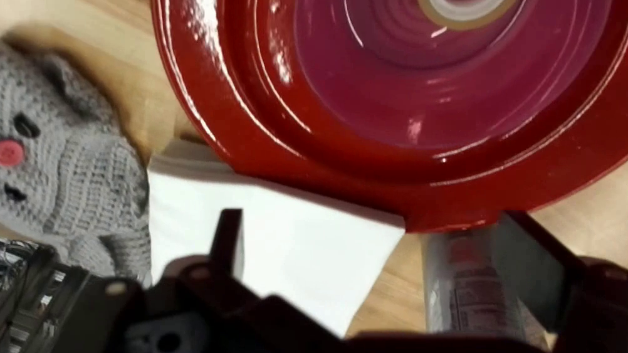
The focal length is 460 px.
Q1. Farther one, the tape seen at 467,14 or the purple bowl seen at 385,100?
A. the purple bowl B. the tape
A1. A. the purple bowl

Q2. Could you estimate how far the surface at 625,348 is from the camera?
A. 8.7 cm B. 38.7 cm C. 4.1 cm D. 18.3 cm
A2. A. 8.7 cm

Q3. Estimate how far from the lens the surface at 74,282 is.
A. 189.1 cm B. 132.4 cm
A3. A. 189.1 cm

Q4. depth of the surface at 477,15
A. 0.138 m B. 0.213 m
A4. B. 0.213 m

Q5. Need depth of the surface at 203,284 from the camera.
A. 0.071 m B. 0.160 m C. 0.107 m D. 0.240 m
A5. C. 0.107 m

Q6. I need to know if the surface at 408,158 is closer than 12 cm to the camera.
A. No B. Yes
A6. A. No

